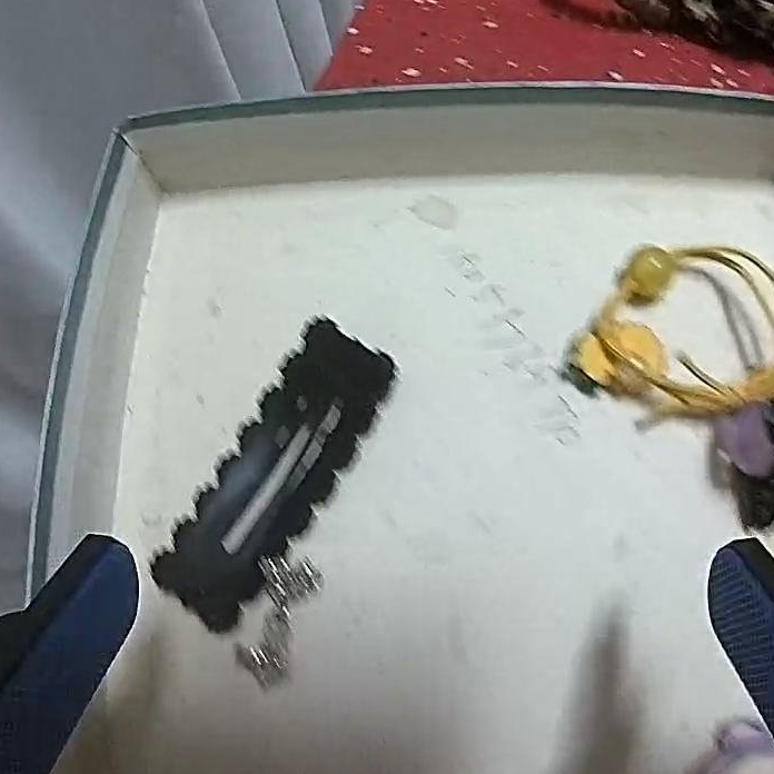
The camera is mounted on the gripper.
Operator: Guess how far the black scalloped clip at column 286, row 465 is from the lens. Use centimetres. A rough figure will do. Format: JSON
Robot: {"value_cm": 17}
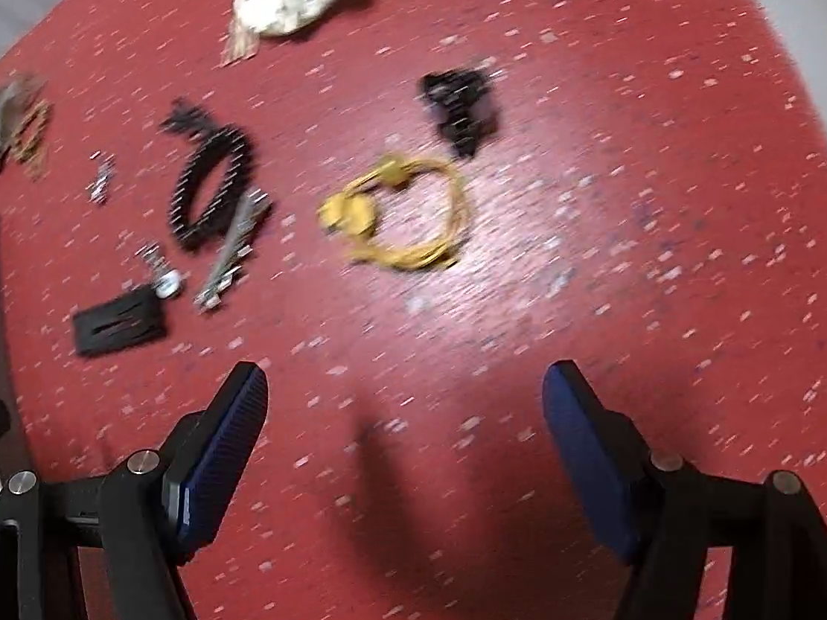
Operator: Guess how far the black hair clip at column 458, row 97 is from the lens. Use centimetres. A rough figure will do. Format: JSON
Robot: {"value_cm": 17}
